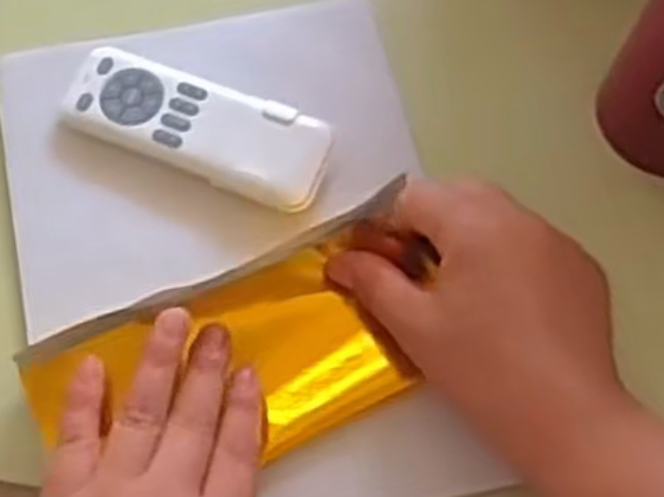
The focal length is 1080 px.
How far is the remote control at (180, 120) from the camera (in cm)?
50.6
